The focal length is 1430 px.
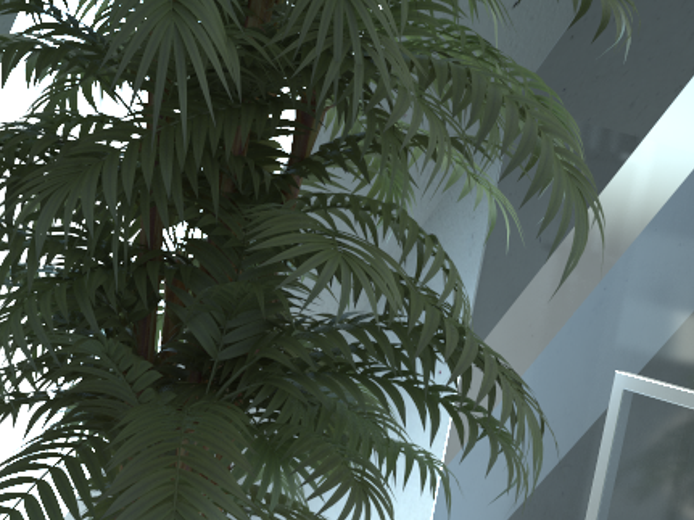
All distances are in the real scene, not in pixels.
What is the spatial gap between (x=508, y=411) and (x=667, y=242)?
1.35 metres

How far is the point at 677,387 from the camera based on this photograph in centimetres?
253

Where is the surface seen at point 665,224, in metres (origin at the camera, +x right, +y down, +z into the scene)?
(0.62, -0.07, 2.77)

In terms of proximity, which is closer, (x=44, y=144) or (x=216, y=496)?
(x=216, y=496)

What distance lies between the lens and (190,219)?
5.76ft

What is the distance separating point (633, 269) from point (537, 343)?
30 centimetres

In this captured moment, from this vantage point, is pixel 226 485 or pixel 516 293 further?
pixel 516 293

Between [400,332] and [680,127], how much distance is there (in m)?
1.34

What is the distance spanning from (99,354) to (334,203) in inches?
13.7

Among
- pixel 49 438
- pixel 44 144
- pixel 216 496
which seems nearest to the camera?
pixel 216 496

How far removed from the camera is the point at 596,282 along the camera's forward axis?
2.89 m

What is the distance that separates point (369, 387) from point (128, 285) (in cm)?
34

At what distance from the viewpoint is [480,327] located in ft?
10.4

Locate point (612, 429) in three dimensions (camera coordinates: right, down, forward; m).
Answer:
(0.50, 0.32, 2.63)

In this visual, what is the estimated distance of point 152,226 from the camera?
1781mm

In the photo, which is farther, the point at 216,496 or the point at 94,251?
the point at 94,251

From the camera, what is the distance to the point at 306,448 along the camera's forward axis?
1.56m

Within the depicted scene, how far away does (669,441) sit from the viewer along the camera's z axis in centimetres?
268

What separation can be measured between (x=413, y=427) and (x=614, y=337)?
65 centimetres

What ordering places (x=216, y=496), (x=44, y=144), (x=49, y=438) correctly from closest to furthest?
1. (x=216, y=496)
2. (x=44, y=144)
3. (x=49, y=438)

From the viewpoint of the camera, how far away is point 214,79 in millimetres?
1699

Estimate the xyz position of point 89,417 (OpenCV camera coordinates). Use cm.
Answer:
(-31, 19, 177)

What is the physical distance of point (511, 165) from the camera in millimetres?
1513
